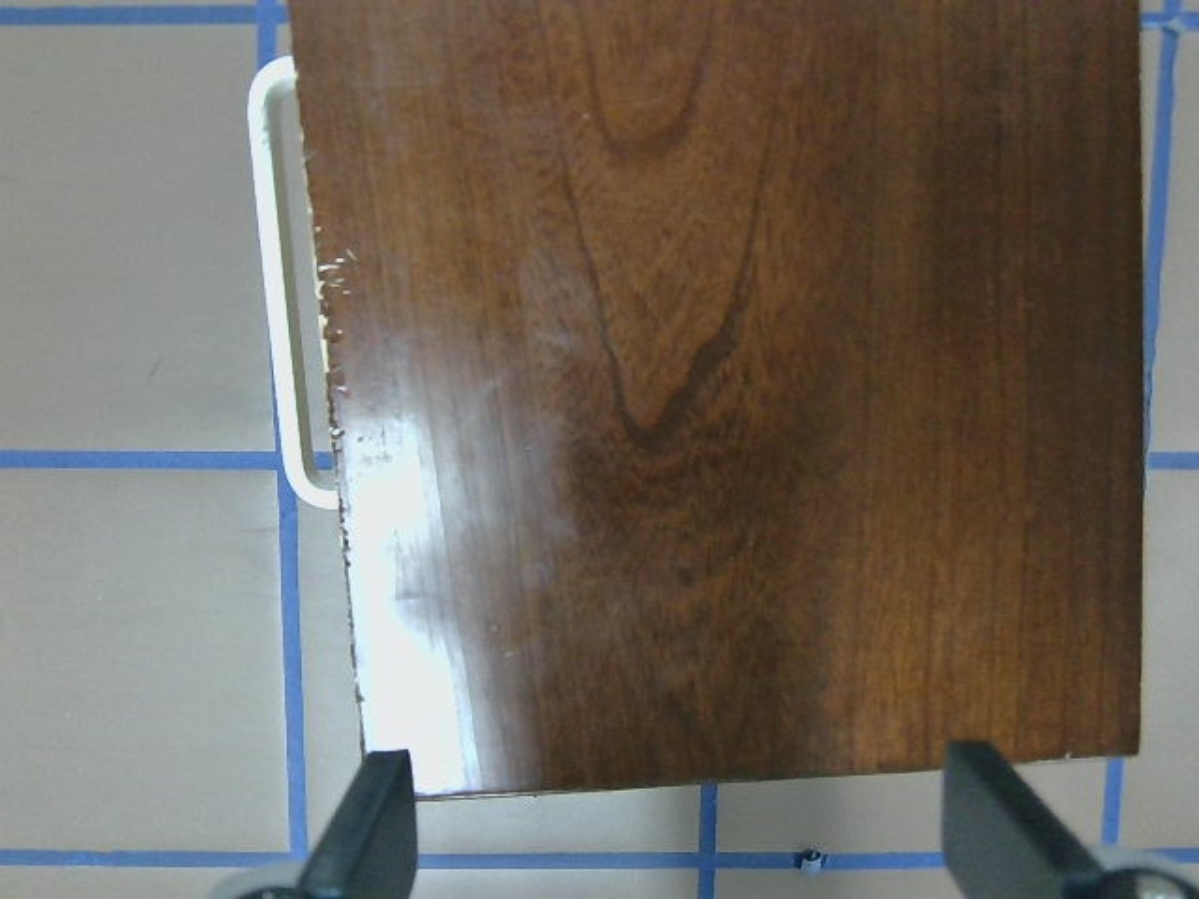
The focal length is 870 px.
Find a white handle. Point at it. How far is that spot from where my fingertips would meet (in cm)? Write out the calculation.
Where the fingertips would meet: at (672, 764), depth: about 16.0 cm
White handle: at (272, 85), depth: about 31.3 cm
Ahead = object depth - fingertip depth = 31.3 - 16.0 = 15.3 cm
Right of the fingertips: about -13.2 cm
Down from the fingertips: about -19.0 cm
Straight-line distance = sqrt(ahead^2 + right^2 + down^2) = sqrt(15.3^2 + (-13.2)^2 + (-19.0)^2) = 27.7 cm
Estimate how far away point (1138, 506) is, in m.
0.278
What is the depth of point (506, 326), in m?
0.270
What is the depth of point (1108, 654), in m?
0.283
